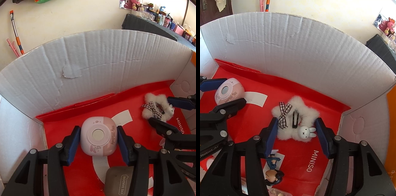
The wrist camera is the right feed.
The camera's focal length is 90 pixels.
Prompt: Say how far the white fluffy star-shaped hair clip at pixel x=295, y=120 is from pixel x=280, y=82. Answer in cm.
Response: Estimated: 5.4 cm.

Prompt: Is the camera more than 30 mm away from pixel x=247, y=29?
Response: yes

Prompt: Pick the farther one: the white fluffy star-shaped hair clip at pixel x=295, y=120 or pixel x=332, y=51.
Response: Looks like the white fluffy star-shaped hair clip at pixel x=295, y=120.

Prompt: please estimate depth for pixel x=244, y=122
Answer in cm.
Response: 11.5 cm.

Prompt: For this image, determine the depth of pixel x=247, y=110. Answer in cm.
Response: 12.2 cm.

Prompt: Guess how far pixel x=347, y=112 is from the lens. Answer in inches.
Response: I'd say 5.0 in.

